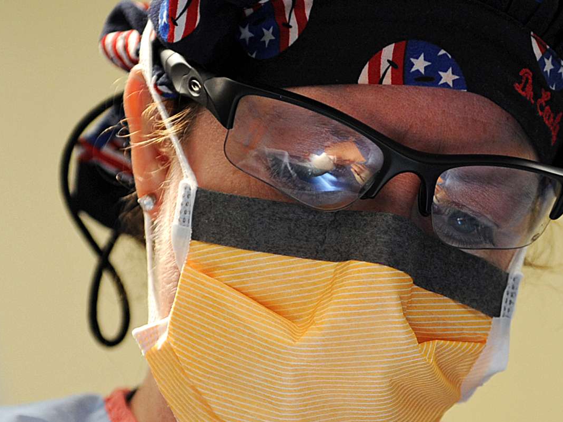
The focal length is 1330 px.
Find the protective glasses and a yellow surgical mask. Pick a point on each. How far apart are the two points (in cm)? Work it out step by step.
Protective glasses: at (372, 159), depth ≈ 49.1 cm
Yellow surgical mask: at (317, 337), depth ≈ 47.8 cm
Gap across the image ≈ 6.8 cm
Depth gap = 49.1 - 47.8 = 1.3 cm
Distance = √(gap across the image² + depth gap²) = √(6.8² + 1.3²) = 6.9 cm
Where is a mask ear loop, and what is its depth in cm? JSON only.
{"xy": [183, 185], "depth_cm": 50.7}
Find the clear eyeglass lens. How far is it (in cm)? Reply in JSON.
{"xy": [300, 152], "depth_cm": 49.5}
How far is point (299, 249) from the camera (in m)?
0.490
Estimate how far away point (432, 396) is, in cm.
51.6
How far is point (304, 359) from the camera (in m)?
0.478
